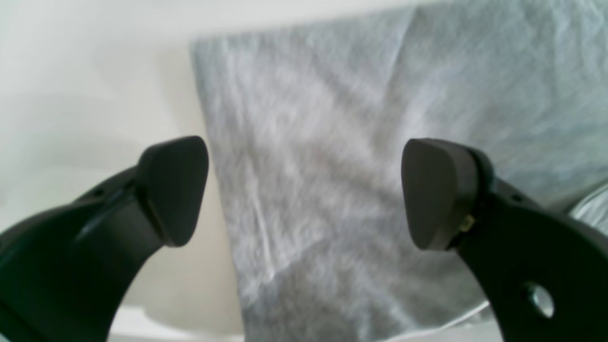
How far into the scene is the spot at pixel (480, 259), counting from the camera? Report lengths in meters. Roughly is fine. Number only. 0.07
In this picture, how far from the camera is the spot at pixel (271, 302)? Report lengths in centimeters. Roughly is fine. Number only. 16
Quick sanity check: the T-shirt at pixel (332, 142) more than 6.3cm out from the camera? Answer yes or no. Yes.
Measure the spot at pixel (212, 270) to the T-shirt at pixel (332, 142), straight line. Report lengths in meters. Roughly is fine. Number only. 0.11
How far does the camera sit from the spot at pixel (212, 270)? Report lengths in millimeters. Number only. 158
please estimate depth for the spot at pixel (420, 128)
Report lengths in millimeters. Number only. 155
